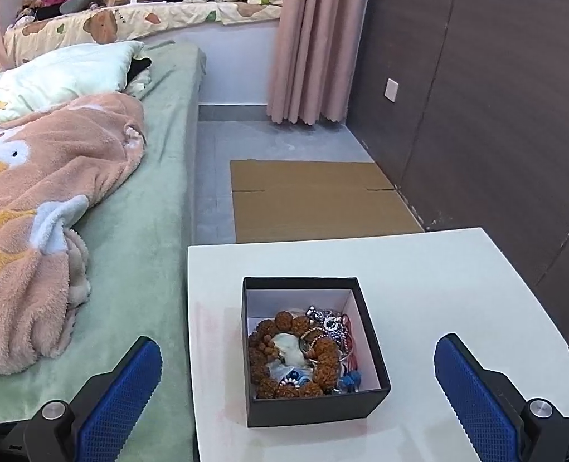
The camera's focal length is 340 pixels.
Check if the point at 480,274 is closer to camera than the point at 52,58.
(A) No
(B) Yes
Answer:
B
Estimate the camera's range to the point at 395,81.
(A) 135.4 centimetres
(B) 242.6 centimetres
Answer:
A
Which is nearer to us in this shot, the point at 168,43 or the point at 162,249?
(A) the point at 168,43
(B) the point at 162,249
Answer:
B
